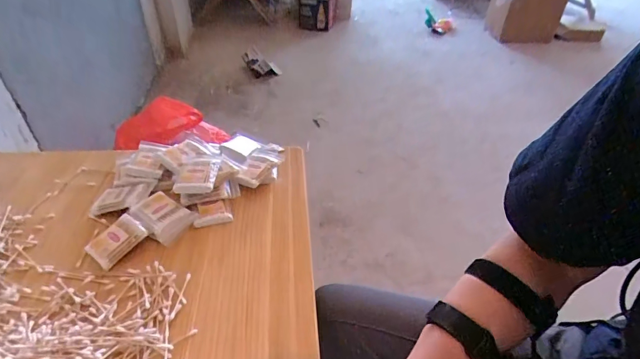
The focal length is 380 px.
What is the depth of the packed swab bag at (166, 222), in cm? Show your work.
Endpoints: (140, 201), (176, 239)
Real span ≈ 8.4 cm
Apparent span = √((176 − 140)² + (239 − 201)²) = 52 px
Distance from the camera = focal length × real span ÷ apparent span = 380 × 8.4 ÷ 52 = 61.4 cm
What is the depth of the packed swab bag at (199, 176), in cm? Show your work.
Endpoints: (173, 191), (221, 159)
Real span ≈ 9.9 cm
Apparent span = √((221 − 173)² + (191 − 159)²) = 58 px
Distance from the camera = focal length × real span ÷ apparent span = 380 × 9.9 ÷ 58 = 64.9 cm
